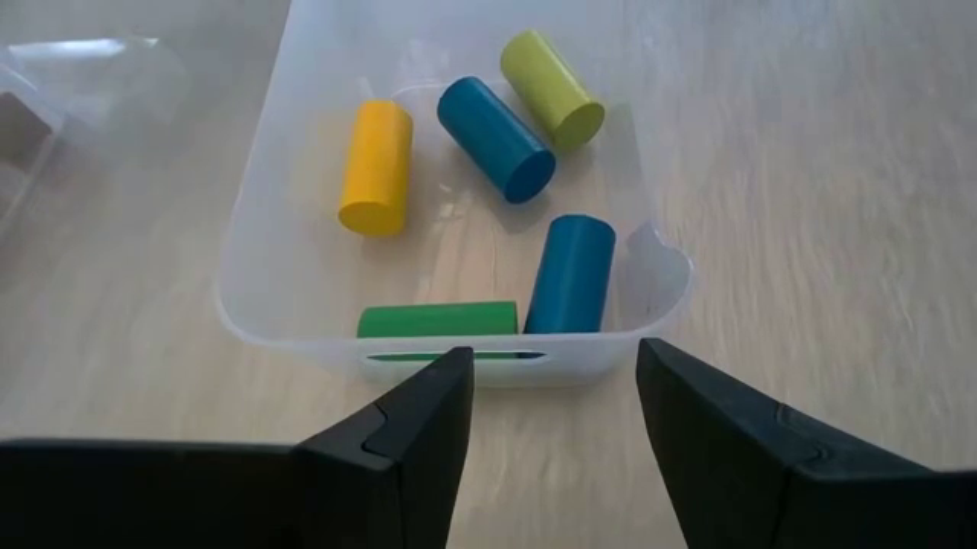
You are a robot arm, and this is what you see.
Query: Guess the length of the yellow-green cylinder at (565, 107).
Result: Tip to tip, the yellow-green cylinder at (565, 107) measures about 6.4 cm.
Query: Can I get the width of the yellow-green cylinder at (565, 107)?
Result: The real width of the yellow-green cylinder at (565, 107) is roughly 2.6 cm.
